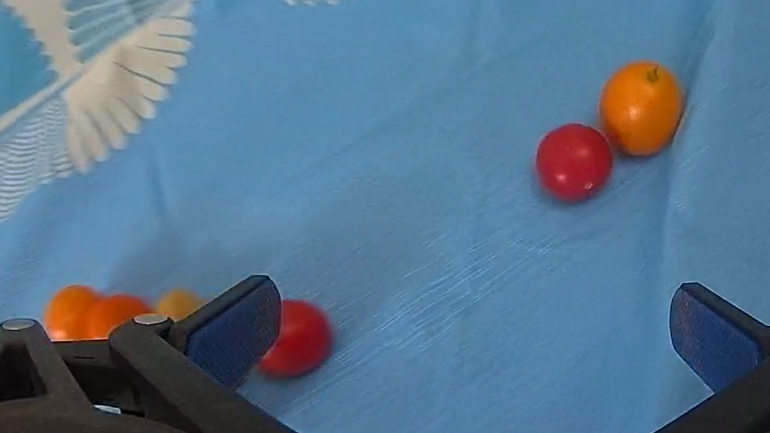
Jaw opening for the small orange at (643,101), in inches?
1.4 in
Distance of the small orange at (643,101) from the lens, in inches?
8.7 in
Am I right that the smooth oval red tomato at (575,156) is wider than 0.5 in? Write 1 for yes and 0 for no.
1
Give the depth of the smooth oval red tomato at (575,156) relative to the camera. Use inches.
8.8 in
